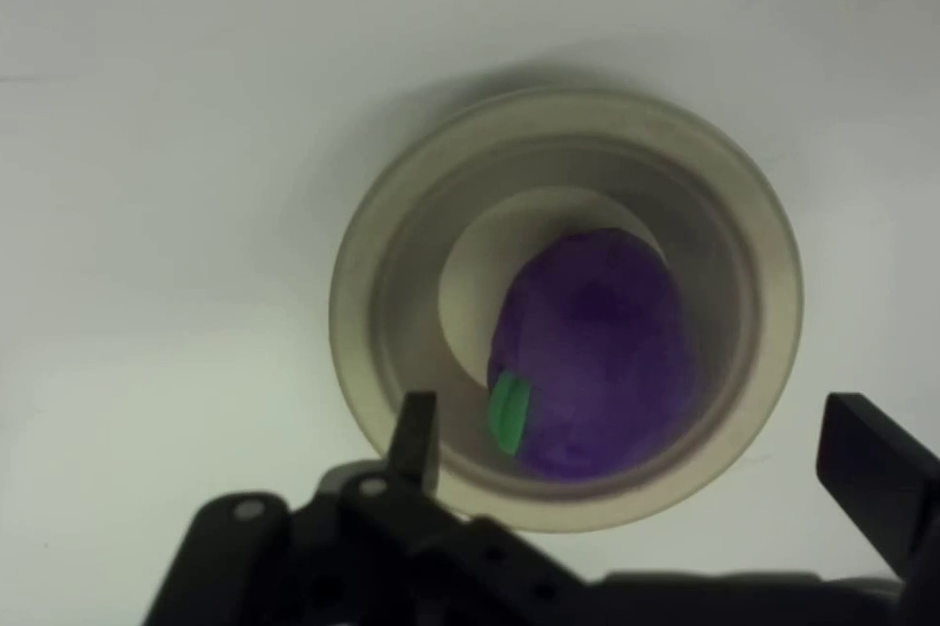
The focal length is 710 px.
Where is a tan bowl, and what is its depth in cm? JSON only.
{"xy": [777, 309], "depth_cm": 24.2}
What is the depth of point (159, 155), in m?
0.252
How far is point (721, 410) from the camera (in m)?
0.251
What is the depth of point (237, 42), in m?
0.239
